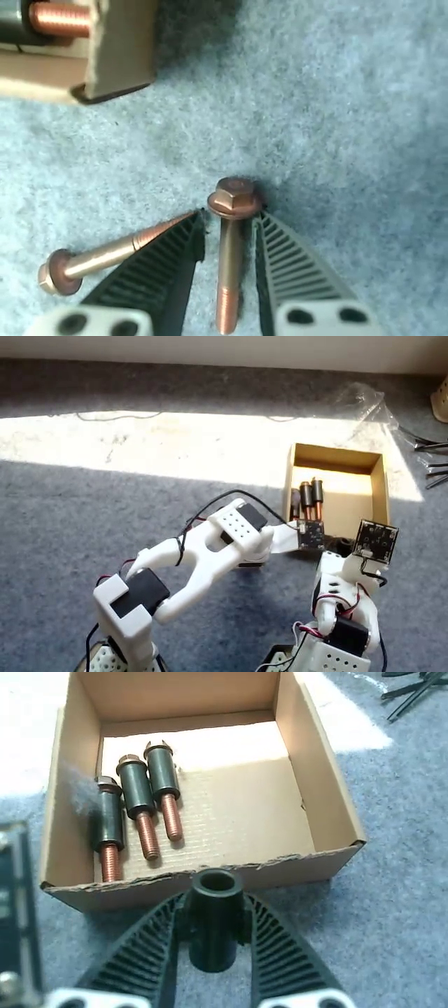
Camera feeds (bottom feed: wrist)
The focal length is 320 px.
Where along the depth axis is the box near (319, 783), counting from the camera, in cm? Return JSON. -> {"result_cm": 19.3}
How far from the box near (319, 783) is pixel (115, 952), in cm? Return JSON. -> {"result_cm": 15.1}
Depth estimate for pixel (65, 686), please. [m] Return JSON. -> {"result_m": 0.196}
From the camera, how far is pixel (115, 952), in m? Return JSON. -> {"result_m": 0.089}
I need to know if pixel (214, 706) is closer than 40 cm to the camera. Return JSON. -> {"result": true}
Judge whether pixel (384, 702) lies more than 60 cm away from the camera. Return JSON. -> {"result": false}
